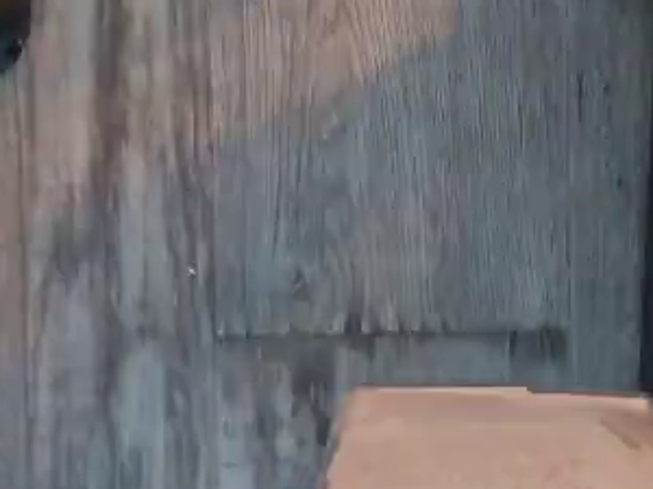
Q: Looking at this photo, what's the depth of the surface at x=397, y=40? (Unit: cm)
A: Its depth is about 48.9 cm.
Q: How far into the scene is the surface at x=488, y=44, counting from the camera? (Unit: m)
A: Around 0.490 m.
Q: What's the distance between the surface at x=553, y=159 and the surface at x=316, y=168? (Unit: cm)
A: That's roughly 8.7 cm.
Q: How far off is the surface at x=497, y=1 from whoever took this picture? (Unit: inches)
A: About 19.3 in from the camera.
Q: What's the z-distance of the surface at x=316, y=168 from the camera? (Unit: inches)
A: I'd estimate 19.2 in.
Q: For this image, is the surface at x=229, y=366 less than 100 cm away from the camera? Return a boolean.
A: True
